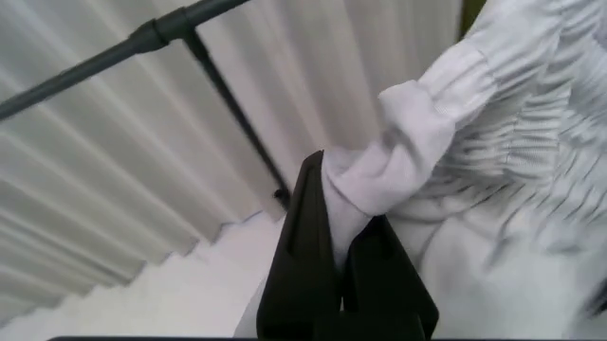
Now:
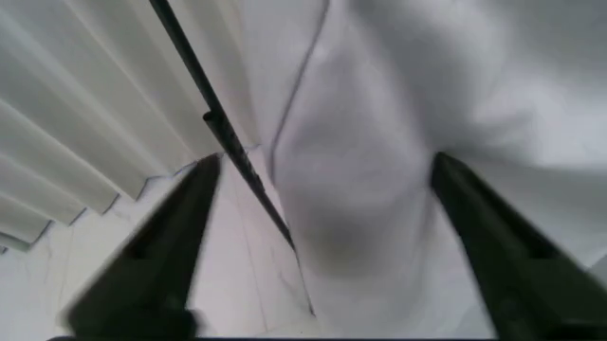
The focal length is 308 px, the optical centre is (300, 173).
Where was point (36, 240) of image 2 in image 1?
[134, 277]
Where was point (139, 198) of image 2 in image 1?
[215, 242]
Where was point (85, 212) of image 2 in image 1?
[171, 254]
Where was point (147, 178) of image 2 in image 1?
[221, 224]
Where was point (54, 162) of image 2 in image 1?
[150, 213]
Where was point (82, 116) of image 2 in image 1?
[173, 176]
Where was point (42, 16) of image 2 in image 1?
[150, 105]
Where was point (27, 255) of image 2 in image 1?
[128, 289]
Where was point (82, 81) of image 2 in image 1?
[175, 149]
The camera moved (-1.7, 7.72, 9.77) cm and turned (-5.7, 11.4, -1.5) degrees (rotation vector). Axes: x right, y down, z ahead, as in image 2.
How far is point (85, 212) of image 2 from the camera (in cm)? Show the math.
Match in image 1: (171, 254)
Lens distortion: small
Corrected for the turn = (171, 254) rotated by (5.7, -11.4, 1.5) degrees = (93, 225)
Shift in y = 225 - 212 = 13 px
Pixels from centre = 225 - 173 = 52 px
Depth = (focal length × move down - pixels from centre × move ahead) / shift = (308 × 7.72 - 52 × 9.77) / 13 = (2377.76 - 508.04) / 13 = 1869.72 / 13 = 143.8 cm
